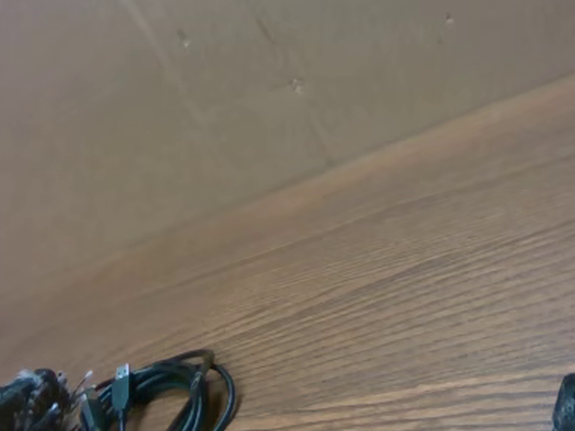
Input: Of the spot at x=170, y=341 and the spot at x=203, y=260, which has the smaller depth?
Output: the spot at x=170, y=341
Input: How far does the spot at x=569, y=151 lie from the point of view of this shot? Roughly is fine.
Output: ~0.41 m
Input: How far away does the spot at x=82, y=357 sit from the point where this was shot? Roughly is fine.
Output: ~0.56 m
Input: does the spot at x=542, y=307 exceed 0.2 m in distance from the camera
Output: yes
Input: Depth to the spot at x=67, y=384, please. Roughly is fine.
Output: ~0.53 m
Input: Find the distance between the spot at x=90, y=59 and the camera. Roughly is fine.
Output: ~0.65 m
Input: dist the spot at x=67, y=384 to the spot at x=569, y=151? Roughly is fine.
Output: ~0.54 m
